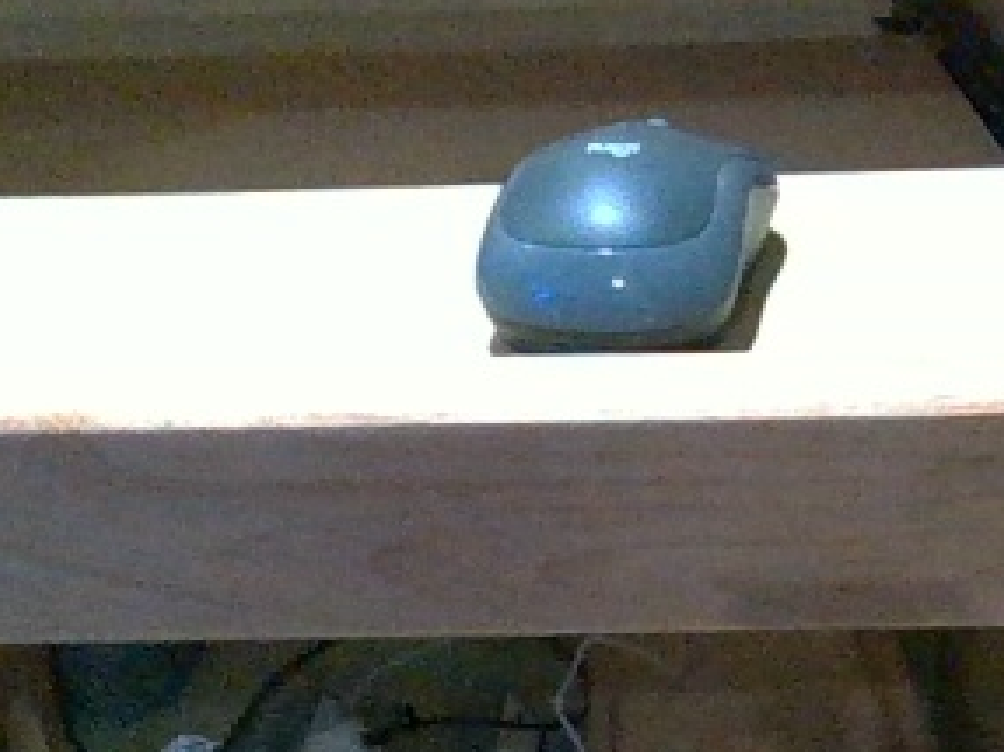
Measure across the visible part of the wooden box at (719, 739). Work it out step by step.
True size ≈ 27.1 cm
Edges: (586, 746), (932, 730)
Size in the image = √((932 - 586)² + (746 - 730)²) = 346 px
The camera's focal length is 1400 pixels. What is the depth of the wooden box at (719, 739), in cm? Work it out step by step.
Distance = focal length × true size / size in the image = 1400 × 27.1 / 346 = 109.7 cm
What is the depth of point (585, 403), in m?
0.237
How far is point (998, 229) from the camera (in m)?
0.350
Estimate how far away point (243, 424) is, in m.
0.233
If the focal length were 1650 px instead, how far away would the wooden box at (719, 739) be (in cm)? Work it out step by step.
Distance = focal length × true size / size in the image = 1650 × 27.1 / 346 = 129.2 cm
